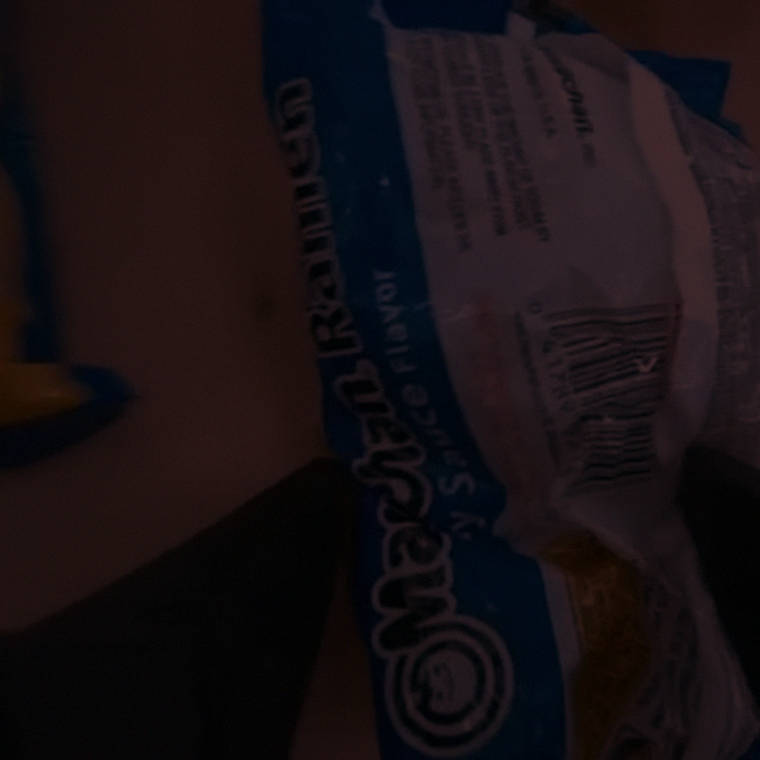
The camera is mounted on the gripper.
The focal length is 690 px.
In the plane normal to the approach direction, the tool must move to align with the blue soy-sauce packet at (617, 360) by 0.012 metres to the right and 0.026 metres up.
